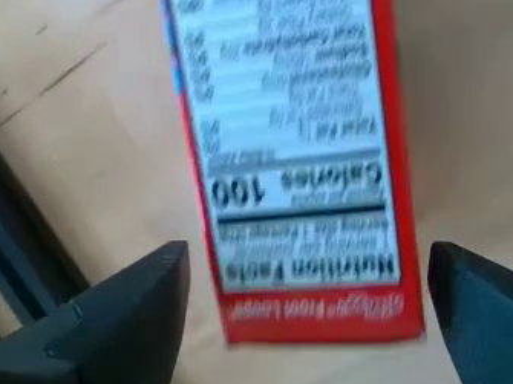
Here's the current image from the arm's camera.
> What movement along the gripper's own three axes takes its tips to the red cereal box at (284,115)?
Left: 1 cm / up: 3 cm / forward: 0 cm.
